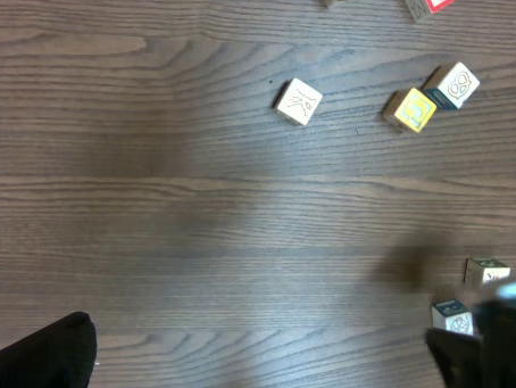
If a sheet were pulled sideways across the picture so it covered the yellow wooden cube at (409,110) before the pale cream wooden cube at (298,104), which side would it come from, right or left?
right

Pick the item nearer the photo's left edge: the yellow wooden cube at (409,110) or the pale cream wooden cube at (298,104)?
the pale cream wooden cube

